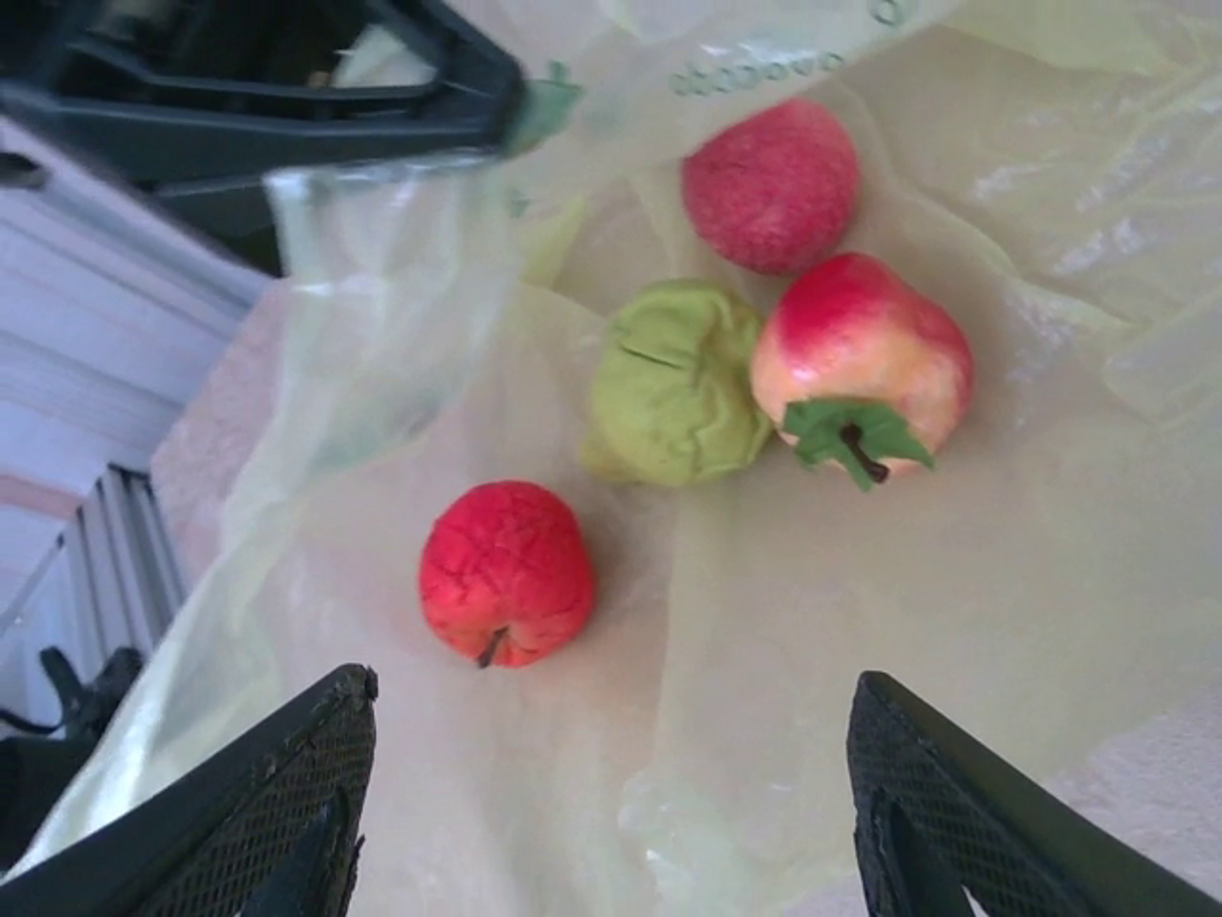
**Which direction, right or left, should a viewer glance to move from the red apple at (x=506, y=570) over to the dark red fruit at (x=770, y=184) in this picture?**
right

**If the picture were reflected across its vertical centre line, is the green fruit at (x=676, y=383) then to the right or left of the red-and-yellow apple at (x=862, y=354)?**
right

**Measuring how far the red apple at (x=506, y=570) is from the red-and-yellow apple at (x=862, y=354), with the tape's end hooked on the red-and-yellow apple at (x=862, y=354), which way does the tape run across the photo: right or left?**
left

